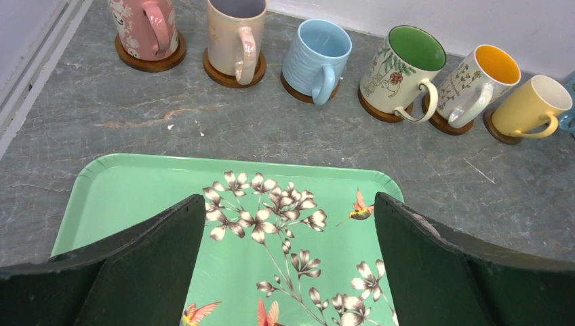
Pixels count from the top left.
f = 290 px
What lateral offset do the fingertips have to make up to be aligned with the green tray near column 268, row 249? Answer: It comes to 2.8 centimeters left.
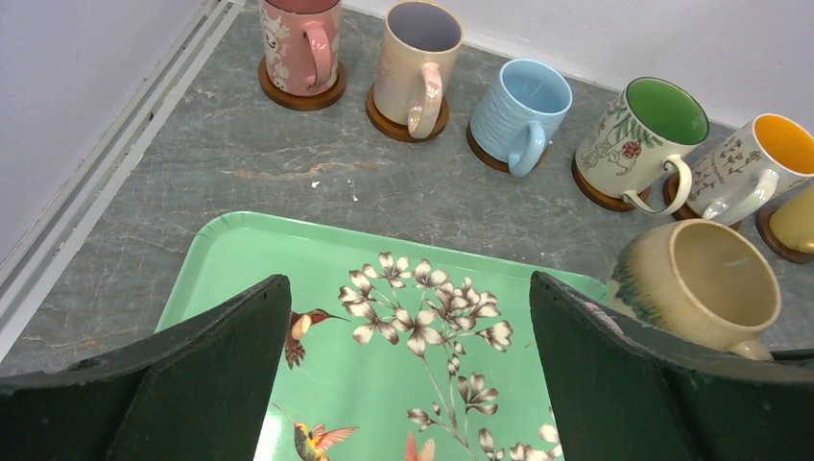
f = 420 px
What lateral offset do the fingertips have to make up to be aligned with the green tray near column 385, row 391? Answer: It comes to 2.3 centimeters left.
